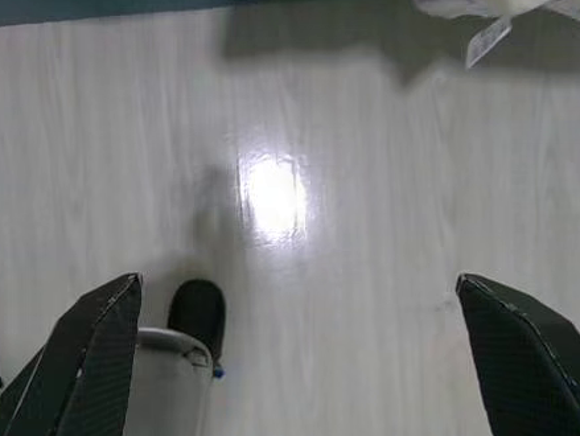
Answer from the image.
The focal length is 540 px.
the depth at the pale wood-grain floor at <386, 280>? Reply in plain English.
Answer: Measured from the camera, the pale wood-grain floor at <386, 280> is 68.1cm away.
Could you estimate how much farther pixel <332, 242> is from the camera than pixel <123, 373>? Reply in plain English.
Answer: Along the optical axis, pixel <332, 242> is offset behind pixel <123, 373> by 57.6cm.
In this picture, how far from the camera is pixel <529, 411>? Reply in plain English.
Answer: Pixel <529, 411> has a depth from the camera of 8.6cm.
